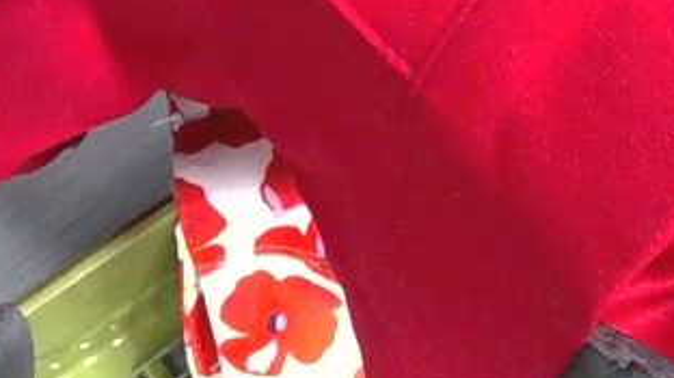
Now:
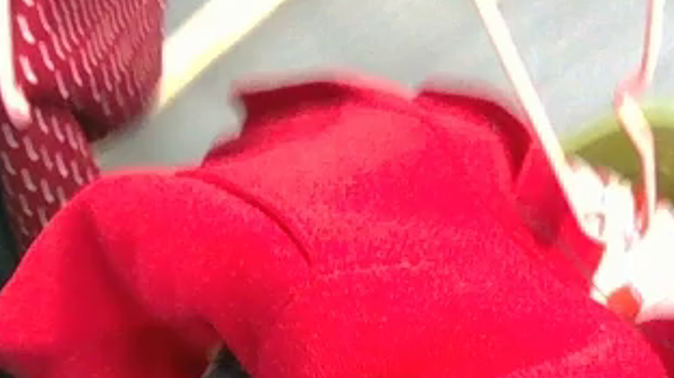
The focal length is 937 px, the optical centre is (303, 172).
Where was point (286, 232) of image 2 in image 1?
moved
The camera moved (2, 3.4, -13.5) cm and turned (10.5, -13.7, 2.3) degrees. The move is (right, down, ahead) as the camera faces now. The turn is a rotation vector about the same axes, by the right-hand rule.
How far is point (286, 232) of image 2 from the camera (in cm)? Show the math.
In image 1: it moved, so can't triangulate
Estimated depth ~ 11.3 cm
